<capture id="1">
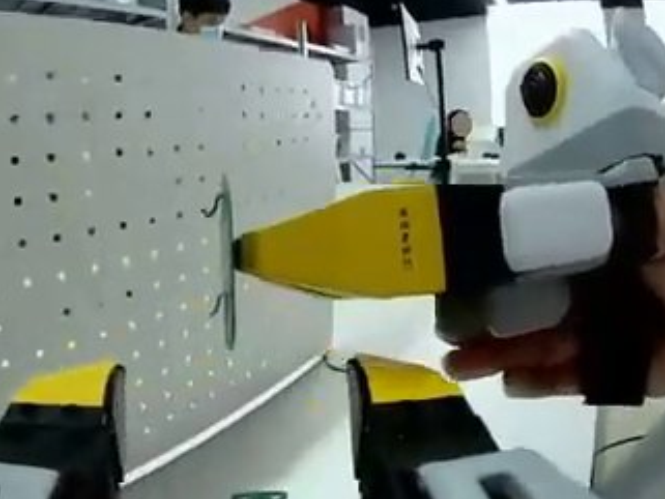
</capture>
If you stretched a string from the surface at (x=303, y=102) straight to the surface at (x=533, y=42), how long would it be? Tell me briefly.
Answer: It comes to 541.6 cm.
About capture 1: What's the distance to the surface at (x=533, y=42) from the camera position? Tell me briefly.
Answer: 461.8 cm or so.
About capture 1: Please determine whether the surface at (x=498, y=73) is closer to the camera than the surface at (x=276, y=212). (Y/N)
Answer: N
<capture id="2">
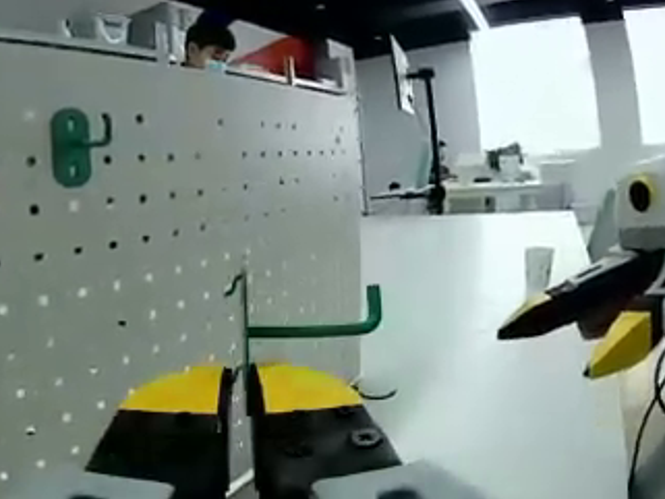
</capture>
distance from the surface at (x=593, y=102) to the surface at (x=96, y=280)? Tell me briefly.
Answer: That's roughly 587.7 cm.
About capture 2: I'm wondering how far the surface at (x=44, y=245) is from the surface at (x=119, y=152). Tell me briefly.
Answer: About 7.5 cm apart.
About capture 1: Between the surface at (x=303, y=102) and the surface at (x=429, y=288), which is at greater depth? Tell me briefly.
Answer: It would be the surface at (x=303, y=102).
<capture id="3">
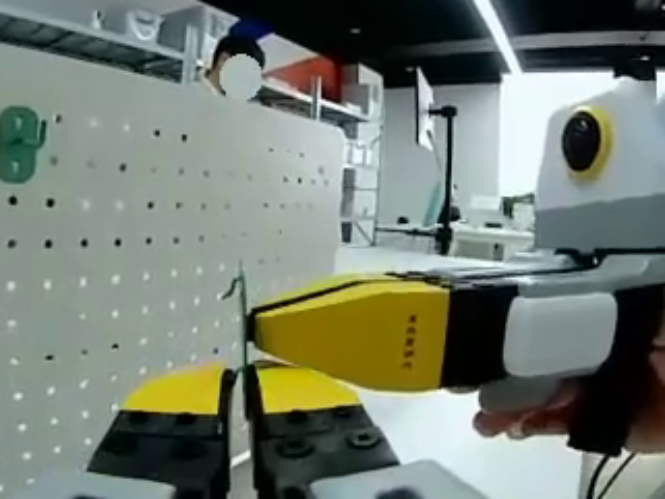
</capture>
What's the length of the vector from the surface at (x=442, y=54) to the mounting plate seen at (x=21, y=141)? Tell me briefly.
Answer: Just about 525.8 cm.
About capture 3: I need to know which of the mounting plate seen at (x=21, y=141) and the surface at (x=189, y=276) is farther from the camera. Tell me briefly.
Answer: The more distant is the surface at (x=189, y=276).
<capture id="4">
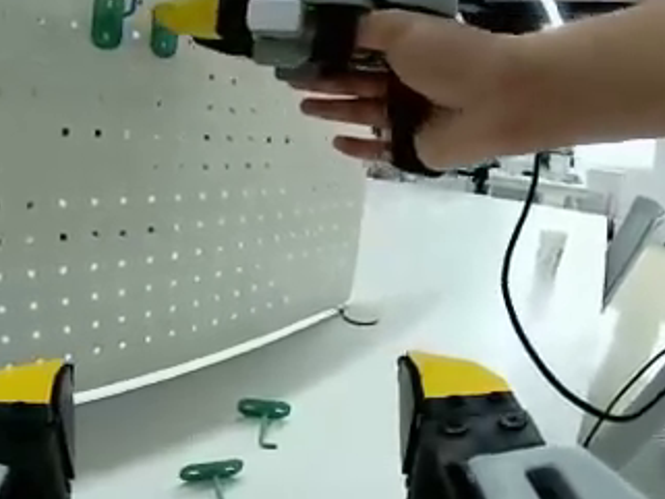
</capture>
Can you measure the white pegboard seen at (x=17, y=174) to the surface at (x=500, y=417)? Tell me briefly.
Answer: The distance is about 29.6 cm.
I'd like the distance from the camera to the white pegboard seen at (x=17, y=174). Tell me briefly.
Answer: That's 23.3 cm.
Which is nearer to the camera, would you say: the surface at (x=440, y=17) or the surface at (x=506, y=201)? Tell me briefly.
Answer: The surface at (x=440, y=17) is the nearer one.
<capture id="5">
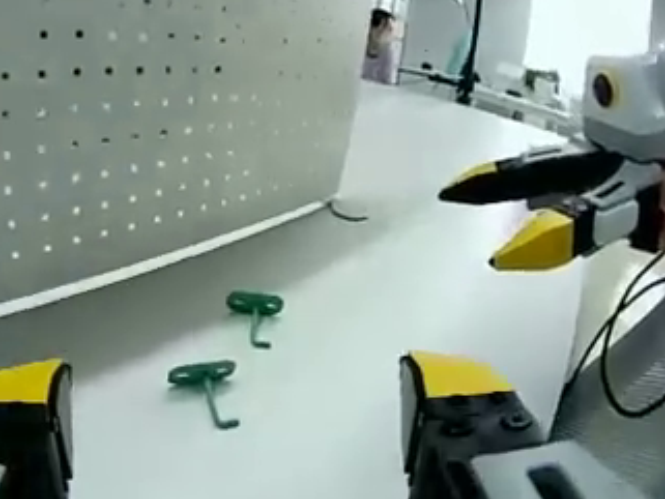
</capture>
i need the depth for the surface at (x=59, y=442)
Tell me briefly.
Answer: 7.7 cm, roughly.
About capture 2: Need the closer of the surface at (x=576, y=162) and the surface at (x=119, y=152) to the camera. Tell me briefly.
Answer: I'd say the surface at (x=119, y=152).
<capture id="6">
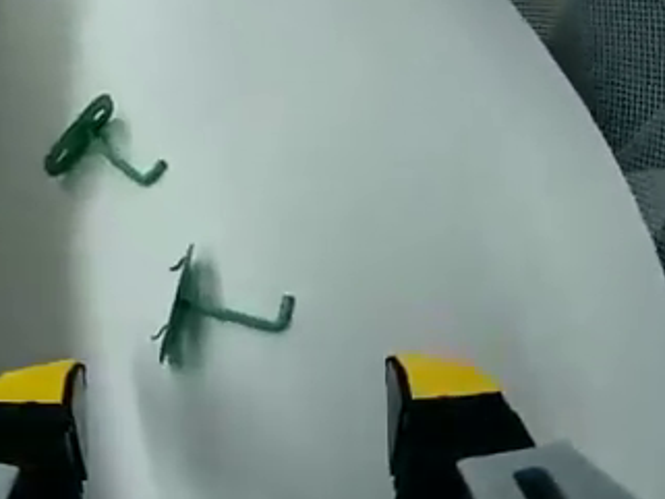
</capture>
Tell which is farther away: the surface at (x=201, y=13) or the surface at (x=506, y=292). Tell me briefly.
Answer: The surface at (x=201, y=13) is the farther one.
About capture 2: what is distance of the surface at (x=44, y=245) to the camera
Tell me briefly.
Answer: Close to 19.9 cm.
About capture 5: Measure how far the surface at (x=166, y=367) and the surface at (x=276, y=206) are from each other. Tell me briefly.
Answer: Close to 25.7 cm.
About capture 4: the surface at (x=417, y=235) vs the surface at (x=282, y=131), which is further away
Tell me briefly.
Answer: The surface at (x=417, y=235), it's more distant.
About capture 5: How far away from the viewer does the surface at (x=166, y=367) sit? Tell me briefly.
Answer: 28.0 cm from the camera.
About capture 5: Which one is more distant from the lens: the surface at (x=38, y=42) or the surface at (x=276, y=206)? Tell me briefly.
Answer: the surface at (x=276, y=206)
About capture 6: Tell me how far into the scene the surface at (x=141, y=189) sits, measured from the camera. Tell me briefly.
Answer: Depth: 17.2 cm.
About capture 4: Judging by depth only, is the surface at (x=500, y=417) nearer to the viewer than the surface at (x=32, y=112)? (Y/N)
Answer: Y
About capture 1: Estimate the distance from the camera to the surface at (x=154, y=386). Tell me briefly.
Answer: Somewhere near 32.9 cm.
